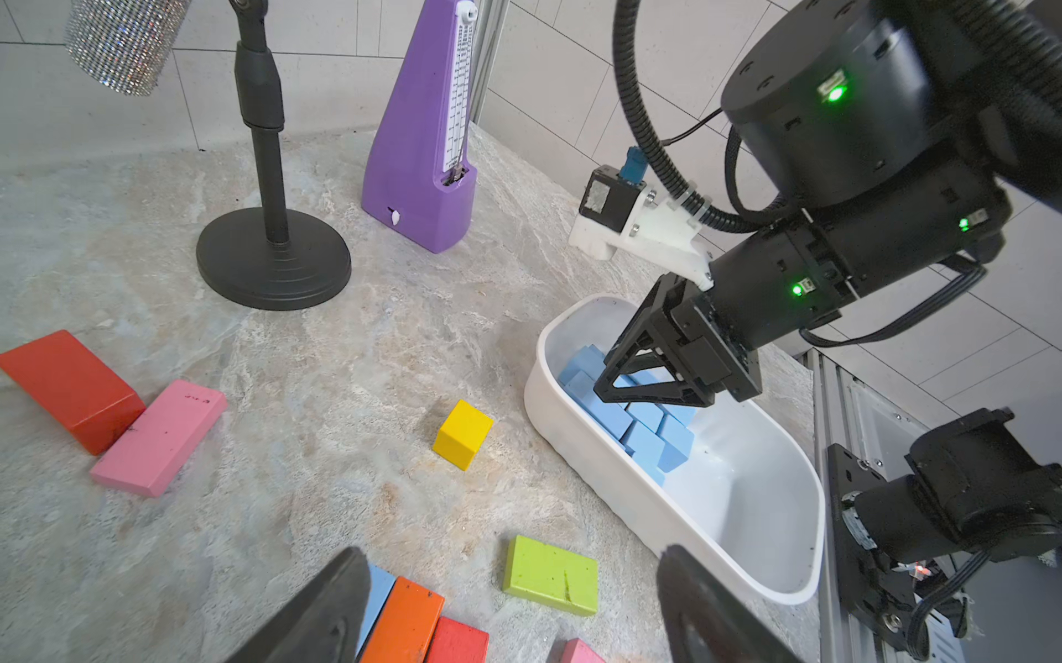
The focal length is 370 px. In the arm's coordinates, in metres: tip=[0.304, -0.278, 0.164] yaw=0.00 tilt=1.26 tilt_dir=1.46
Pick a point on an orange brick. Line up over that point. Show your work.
Orange brick: at (404, 622)
Where the gripper would land: (428, 643)
Gap right in the image ≈ -0.013 m
Gap up in the image ≈ 0.007 m
Image right, in the arm's axes = (cos(yaw), sin(yaw)) = (cos(0.00), sin(0.00)) = (1.000, 0.000)
Image up, in the arm's axes = (-sin(yaw), cos(yaw)) = (0.000, 1.000)
Move = gap right × image right + gap up × image up = -0.013 × (1.000, 0.000) + 0.007 × (0.000, 1.000) = (-0.013, 0.007) m
Goal = tip + move = (0.304, -0.278) + (-0.013, 0.007) = (0.291, -0.271) m
Distance to move = √((-0.013)² + 0.007²) = 0.015 m
Lined up before moving (within 0.02 m)? 0.015 < 0.02, so yes
